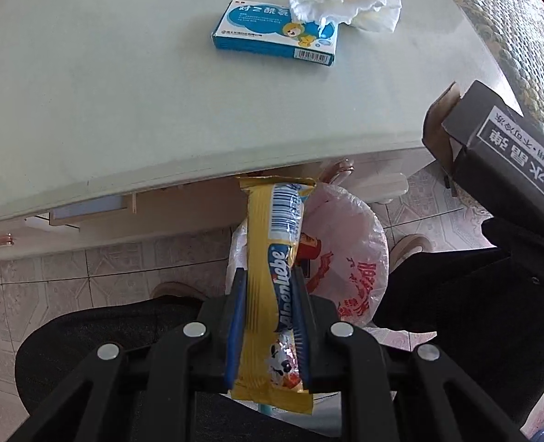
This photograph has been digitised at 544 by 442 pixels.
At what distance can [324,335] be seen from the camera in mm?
83

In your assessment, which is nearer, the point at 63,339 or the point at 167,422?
the point at 167,422

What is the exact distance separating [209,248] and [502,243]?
625 millimetres

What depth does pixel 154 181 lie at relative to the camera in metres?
0.21

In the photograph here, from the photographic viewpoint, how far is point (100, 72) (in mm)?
221

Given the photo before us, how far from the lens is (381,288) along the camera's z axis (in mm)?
423

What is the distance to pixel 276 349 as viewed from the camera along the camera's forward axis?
10.5 centimetres

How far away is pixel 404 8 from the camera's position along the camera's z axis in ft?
0.87

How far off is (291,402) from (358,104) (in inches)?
9.22

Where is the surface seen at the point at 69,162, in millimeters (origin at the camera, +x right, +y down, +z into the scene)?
(-185, -51, 206)

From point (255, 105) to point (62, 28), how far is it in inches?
11.97

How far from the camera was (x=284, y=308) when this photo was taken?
0.358 ft

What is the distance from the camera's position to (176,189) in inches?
22.79

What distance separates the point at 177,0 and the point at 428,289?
1.917ft

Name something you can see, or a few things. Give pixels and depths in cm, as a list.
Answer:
- worktop (87, 78): 22.0 cm
- pink plastic bag (352, 263): 46.1 cm
- yellow Alpenliebe candy wrapper (272, 291): 11.1 cm

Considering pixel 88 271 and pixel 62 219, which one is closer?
pixel 62 219

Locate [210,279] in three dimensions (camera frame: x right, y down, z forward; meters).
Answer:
(-0.146, 0.139, 0.655)

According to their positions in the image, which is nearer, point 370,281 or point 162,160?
point 162,160
